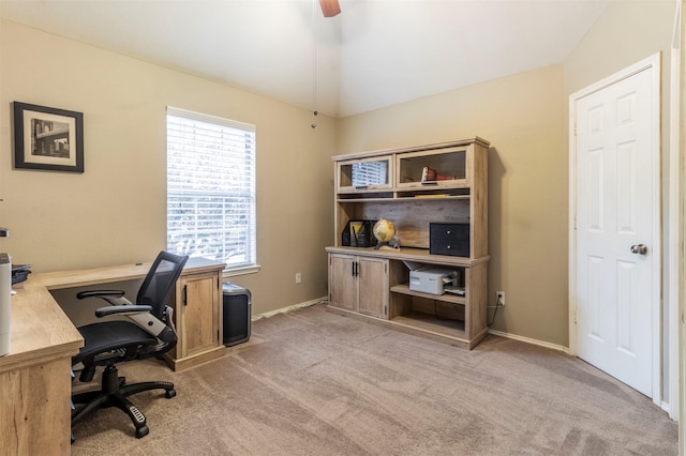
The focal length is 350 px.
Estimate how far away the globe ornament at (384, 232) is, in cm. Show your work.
Edge pixels: (379, 219), (379, 248)
Physical size ~ 32.6 cm
Size in the image = 248 - 219 = 29 px
Depth = focal length * physical size / size in the image = 350 * 32.6 / 29 = 393.4 cm
